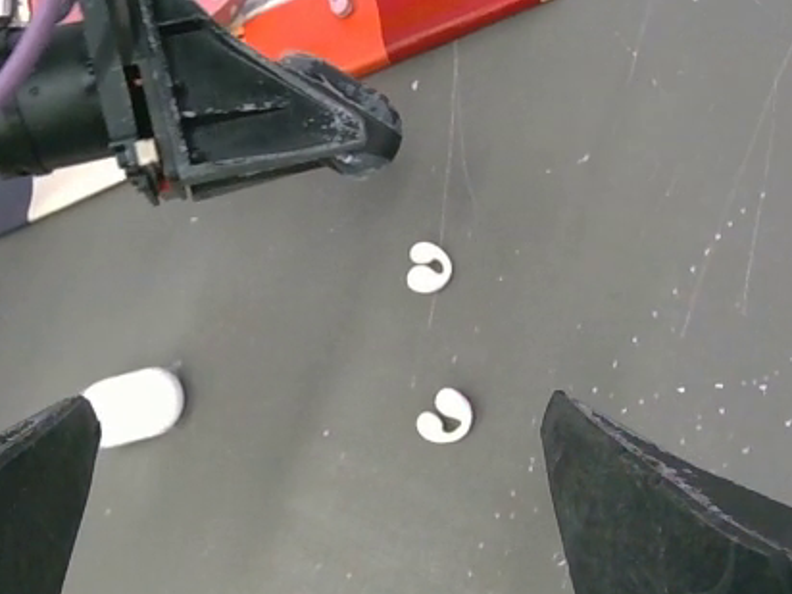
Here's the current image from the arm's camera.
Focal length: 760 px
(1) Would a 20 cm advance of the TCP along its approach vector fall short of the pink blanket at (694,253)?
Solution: no pink blanket in view
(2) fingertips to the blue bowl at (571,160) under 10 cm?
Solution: not in the image
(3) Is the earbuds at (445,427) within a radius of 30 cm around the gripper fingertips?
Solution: yes
